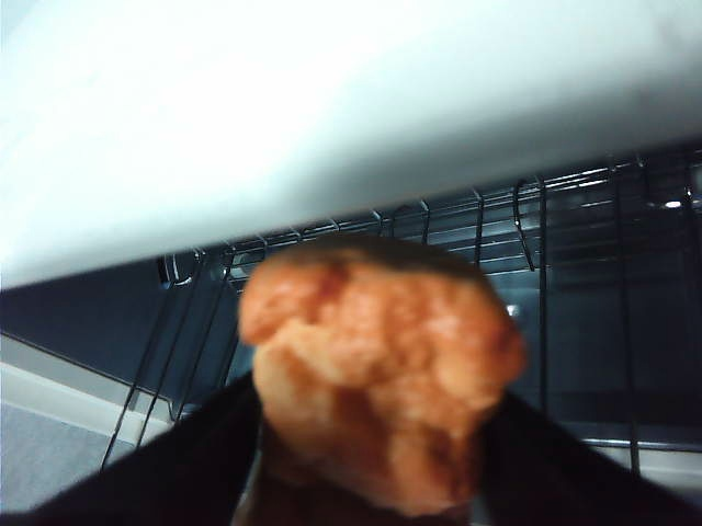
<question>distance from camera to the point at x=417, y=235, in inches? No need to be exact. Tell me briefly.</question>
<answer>The point at x=417, y=235 appears at a camera distance of 10 in.</answer>
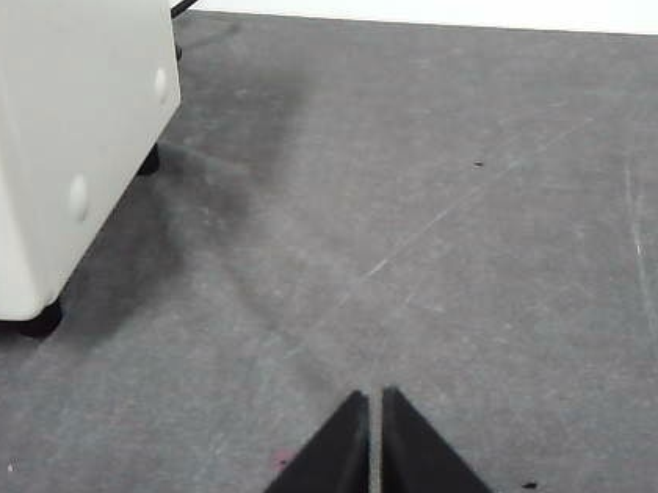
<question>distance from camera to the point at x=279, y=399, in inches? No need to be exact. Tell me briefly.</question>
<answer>The point at x=279, y=399 appears at a camera distance of 11 in.</answer>
